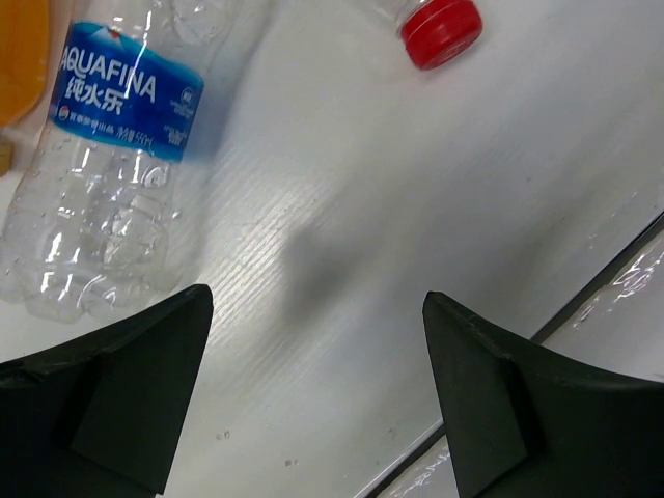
<question>Is the point at (343,477) more distant from the camera than 0.1 m?</question>
<answer>Yes.</answer>
<question>Is the point at (276,469) more distant from the camera than 0.097 m?</question>
<answer>Yes.</answer>
<question>Is the point at (210,206) more distant from the camera than 0.1 m?</question>
<answer>Yes.</answer>
<question>Is the point at (158,201) more distant from the camera than 0.4 m?</question>
<answer>No.</answer>
